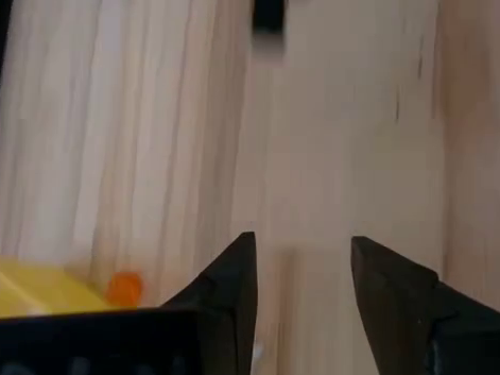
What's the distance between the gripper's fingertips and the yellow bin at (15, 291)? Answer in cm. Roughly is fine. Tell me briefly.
Roughly 18 centimetres.
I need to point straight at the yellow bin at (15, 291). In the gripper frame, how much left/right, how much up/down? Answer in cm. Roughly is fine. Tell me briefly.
The gripper should go 16 centimetres left and 6 centimetres down.
